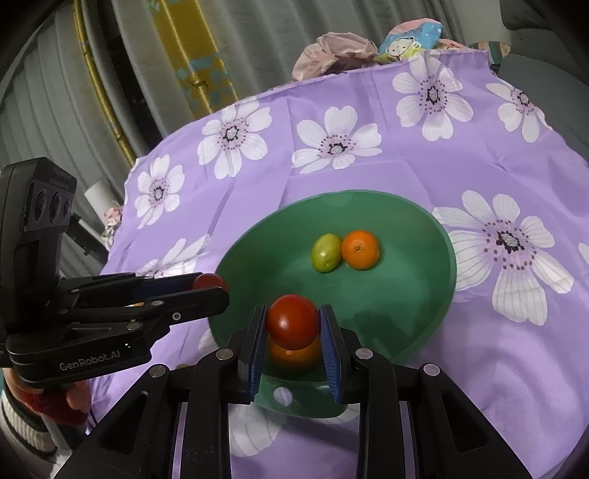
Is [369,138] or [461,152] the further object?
[369,138]

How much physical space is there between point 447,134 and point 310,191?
408mm

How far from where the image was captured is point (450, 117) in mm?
401

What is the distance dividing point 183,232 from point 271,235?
1.073ft

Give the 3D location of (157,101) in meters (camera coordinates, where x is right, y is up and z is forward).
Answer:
(-0.665, 0.739, 0.771)

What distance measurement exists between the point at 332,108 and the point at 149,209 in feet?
2.214

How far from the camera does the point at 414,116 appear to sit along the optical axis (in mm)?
450

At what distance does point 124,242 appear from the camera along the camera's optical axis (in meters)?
0.603

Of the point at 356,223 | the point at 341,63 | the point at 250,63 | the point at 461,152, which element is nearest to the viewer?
the point at 356,223

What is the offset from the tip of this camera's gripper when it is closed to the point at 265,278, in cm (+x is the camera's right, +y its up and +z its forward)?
(-3.3, 0.7, 13.0)

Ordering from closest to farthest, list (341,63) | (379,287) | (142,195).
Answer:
1. (379,287)
2. (341,63)
3. (142,195)

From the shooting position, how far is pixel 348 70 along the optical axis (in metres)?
0.452

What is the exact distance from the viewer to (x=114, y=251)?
23.79 inches

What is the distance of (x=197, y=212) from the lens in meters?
0.535

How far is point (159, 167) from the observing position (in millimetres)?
634

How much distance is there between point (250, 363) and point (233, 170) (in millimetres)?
610

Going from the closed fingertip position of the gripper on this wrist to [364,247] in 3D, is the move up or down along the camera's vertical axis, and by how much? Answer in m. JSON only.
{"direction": "up", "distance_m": 0.043}

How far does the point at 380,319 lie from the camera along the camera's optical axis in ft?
0.647

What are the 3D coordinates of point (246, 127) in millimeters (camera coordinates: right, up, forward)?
(-132, 354, 563)

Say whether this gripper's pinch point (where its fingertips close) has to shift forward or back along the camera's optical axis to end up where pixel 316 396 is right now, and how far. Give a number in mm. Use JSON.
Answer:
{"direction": "back", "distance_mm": 30}

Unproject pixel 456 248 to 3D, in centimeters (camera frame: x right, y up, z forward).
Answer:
(19.6, 0.6, 22.2)

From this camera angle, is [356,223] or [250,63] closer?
[356,223]

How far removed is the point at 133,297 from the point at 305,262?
0.196m

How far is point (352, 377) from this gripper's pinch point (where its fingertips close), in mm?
62

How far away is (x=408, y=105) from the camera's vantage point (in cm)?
43.9

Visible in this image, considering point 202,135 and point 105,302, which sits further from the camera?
point 202,135

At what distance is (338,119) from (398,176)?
275 millimetres
